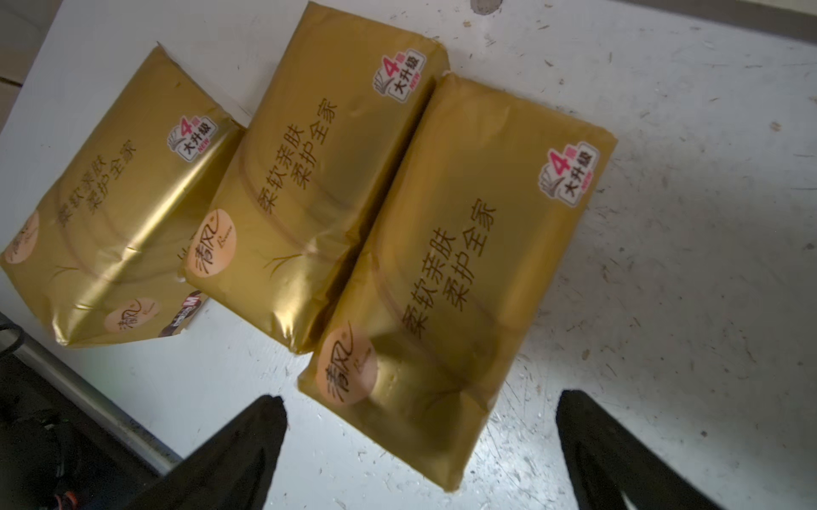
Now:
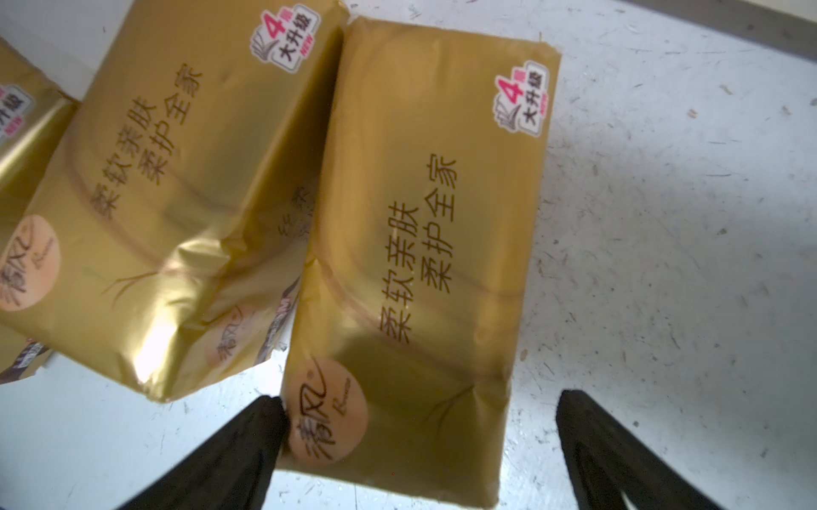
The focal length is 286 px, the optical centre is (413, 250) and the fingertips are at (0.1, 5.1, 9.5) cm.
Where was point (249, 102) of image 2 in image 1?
[369, 126]
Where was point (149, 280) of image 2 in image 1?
[295, 260]
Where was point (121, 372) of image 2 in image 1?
[272, 327]
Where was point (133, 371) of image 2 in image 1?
[280, 327]
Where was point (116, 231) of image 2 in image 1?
[274, 223]
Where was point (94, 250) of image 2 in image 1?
[259, 236]
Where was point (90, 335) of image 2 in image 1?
[253, 297]
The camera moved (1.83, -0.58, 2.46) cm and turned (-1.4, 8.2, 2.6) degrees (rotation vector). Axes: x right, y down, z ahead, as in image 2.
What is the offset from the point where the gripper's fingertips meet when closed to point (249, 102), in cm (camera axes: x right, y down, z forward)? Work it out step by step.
Same point in image 1: (369, 126)
Lens distortion: small
Corrected for the turn = (369, 126) rotated by (1.4, -8.2, -2.6) degrees = (319, 116)
Shift in x = 319 - 249 = 70 px
Pixels from centre = 319 - 413 = -94 px
Depth = (focal length * move right - pixels from centre * move ahead) / shift = (286 * 1.83 - (-94) * 2.46) / 70 = (523.38 - (-231.24)) / 70 = 754.62 / 70 = 10.8 cm
Right of the camera ≈ -6.2 cm
Down from the camera ≈ -5.2 cm
Offset = (right, down, depth) - fingertips = (-6.2, -5.2, 10.8) - (0.1, 5.1, 9.5) = (-6.3, -10.3, 1.3) cm
If I closed now, would that point be between the fingertips? no
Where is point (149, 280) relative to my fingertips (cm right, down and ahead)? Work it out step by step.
Same point in image 1: (295, 260)
Lens distortion: small
Corrected for the turn = (295, 260) rotated by (1.4, -8.2, -2.6) degrees = (244, 260)
Shift in x = 244 - 149 = 95 px
Pixels from centre = 244 - 413 = -169 px
Depth = (focal length * move right - pixels from centre * move ahead) / shift = (286 * 1.83 - (-169) * 2.46) / 95 = (523.38 - (-415.74)) / 95 = 939.12 / 95 = 9.9 cm
Right of the camera = (x - centre x) * depth / focal length = (149 - 413) * 9.9 / 286 = -9.1 cm
Down from the camera = (y - centre y) * depth / focal length = (280 - 250) * 9.9 / 286 = 1.0 cm
Offset = (right, down, depth) - fingertips = (-9.1, 1.0, 9.9) - (0.1, 5.1, 9.5) = (-9.2, -4.1, 0.4) cm
If I closed now, would that point be between the fingertips? no
